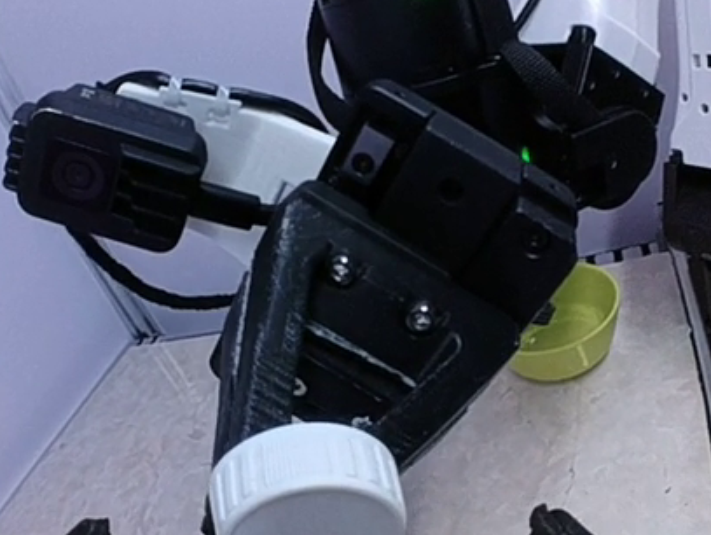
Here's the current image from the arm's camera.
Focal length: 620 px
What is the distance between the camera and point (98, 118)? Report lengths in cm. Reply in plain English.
Point (98, 118) is at a depth of 14 centimeters.
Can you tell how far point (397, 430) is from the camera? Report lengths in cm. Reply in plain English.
Point (397, 430) is at a depth of 13 centimeters.
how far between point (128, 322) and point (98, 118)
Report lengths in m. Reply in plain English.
The vector from point (128, 322) to point (98, 118) has a length of 0.81 meters.
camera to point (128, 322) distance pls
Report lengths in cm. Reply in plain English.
The estimated depth of point (128, 322) from the camera is 89 centimeters.
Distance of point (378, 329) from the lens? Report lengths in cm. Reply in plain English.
Relative to the camera, point (378, 329) sits at a depth of 14 centimeters.
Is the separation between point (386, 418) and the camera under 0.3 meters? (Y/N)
Y
